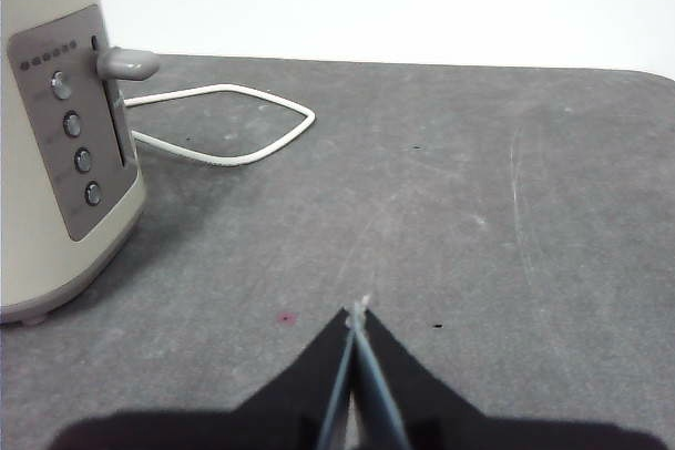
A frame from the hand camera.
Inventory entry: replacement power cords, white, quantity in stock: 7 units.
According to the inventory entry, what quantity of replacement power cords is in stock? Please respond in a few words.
7 units
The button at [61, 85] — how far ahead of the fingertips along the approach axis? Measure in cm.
about 14.0 centimetres
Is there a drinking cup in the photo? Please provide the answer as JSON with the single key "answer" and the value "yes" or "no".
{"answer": "no"}
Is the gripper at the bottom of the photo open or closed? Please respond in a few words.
It appears closed.
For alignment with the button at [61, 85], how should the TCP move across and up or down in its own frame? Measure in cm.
left 14.8 centimetres and up 4.5 centimetres
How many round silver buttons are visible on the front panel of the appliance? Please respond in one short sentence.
There are four round silver buttons.
